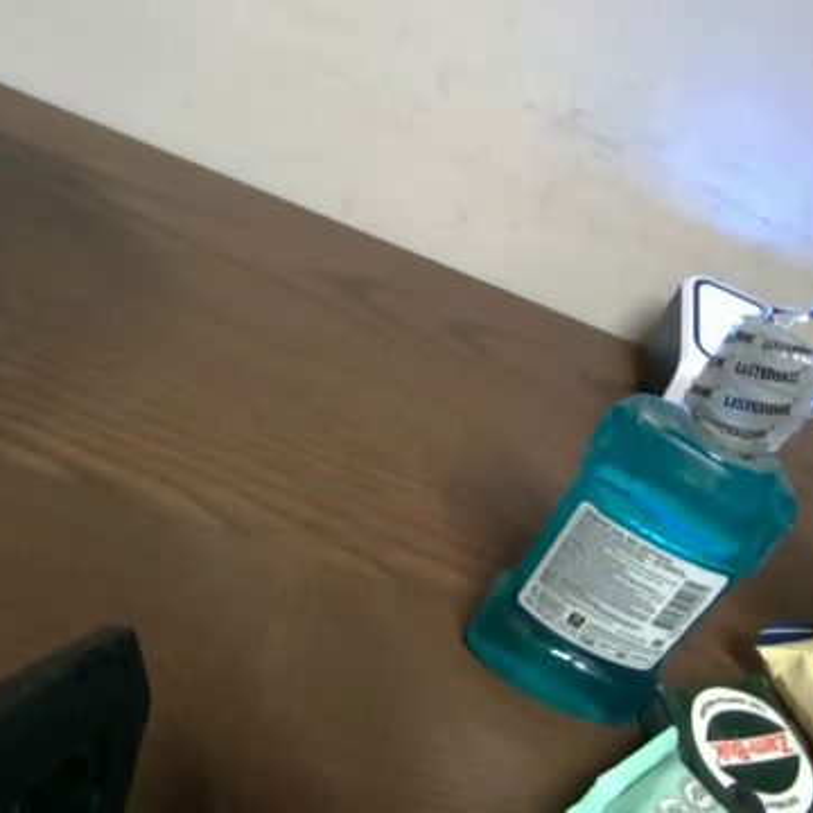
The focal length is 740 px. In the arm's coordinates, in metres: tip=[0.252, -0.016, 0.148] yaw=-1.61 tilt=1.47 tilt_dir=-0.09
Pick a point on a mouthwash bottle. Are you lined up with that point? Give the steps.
Mouthwash bottle: at (674, 518)
Where the gripper would land if lowered vertically: below the image
Error right in the image ~ 0.090 m
Error up in the image ~ 0.123 m
Image right, in the arm's axes = (cos(yaw), sin(yaw)) = (cos(-1.61), sin(-1.61)) = (-0.039, -0.999)
Image up, in the arm's axes = (-sin(yaw), cos(yaw)) = (0.999, -0.039)
Move = error right * image right + error up * image up = 0.090 * (-0.039, -0.999) + 0.123 * (0.999, -0.039) = (0.119, -0.095) m
New position = tip + move = (0.252, -0.016) + (0.119, -0.095) = (0.371, -0.111) m
Length of the move = sqrt(0.119**2 + (-0.095)**2) = 0.152 m
Lined up (within 0.02 m)? 0.152 >= 0.02, so no
